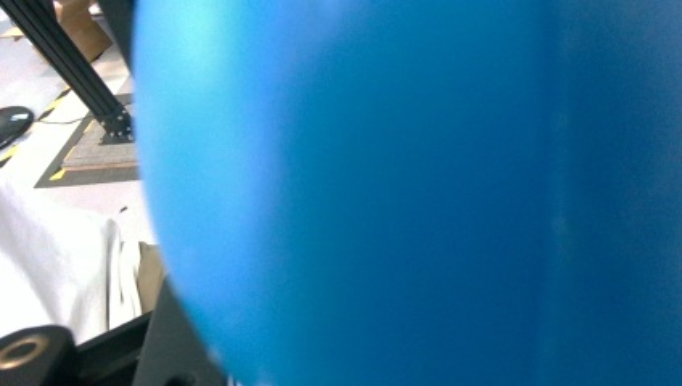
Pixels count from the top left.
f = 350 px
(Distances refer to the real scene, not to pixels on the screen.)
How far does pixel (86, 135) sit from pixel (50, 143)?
approx. 0.14 metres
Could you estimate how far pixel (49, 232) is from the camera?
approx. 0.31 metres
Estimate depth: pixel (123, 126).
approx. 1.39 metres
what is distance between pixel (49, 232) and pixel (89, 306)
approx. 0.08 metres
